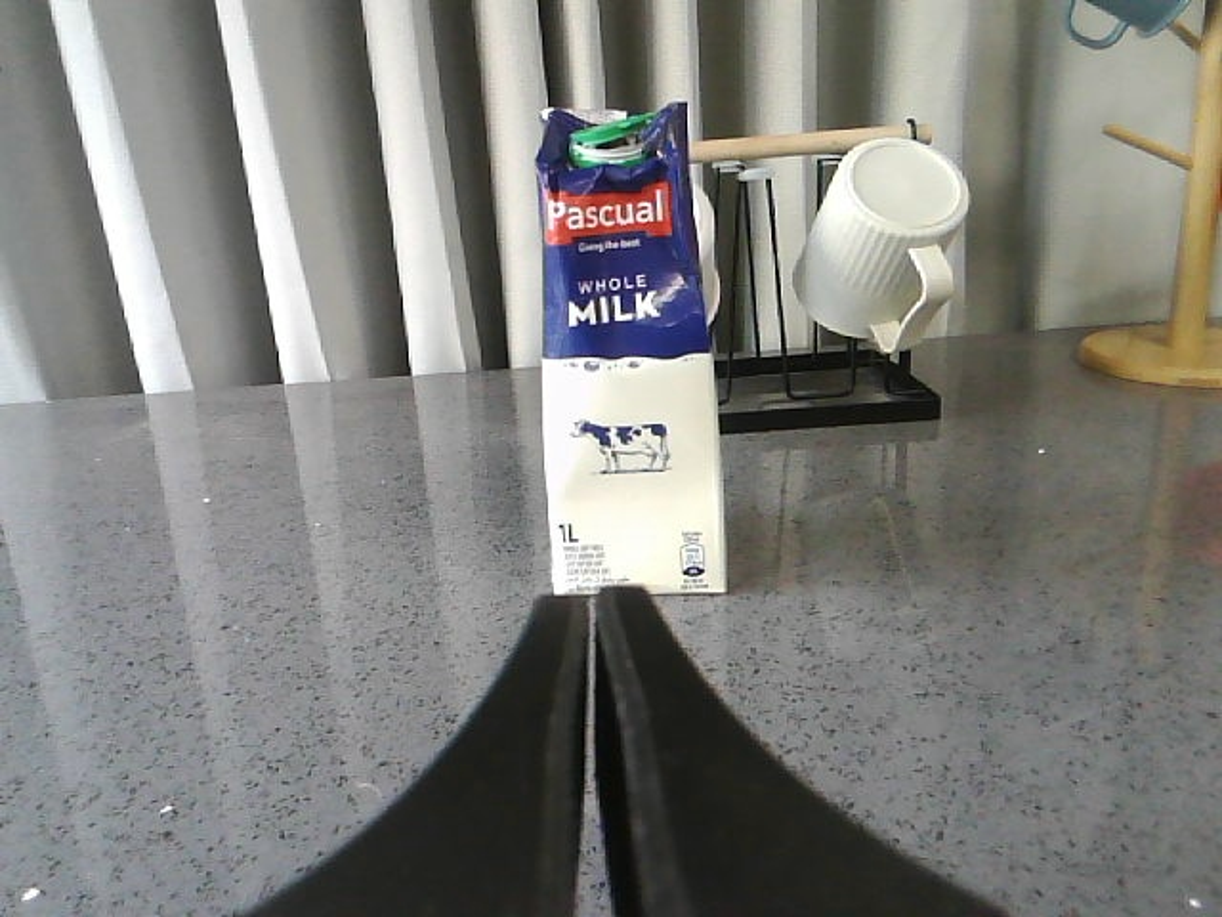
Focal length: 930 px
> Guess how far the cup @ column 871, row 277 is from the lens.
54.5 cm
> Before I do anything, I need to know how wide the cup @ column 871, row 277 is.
8.6 cm
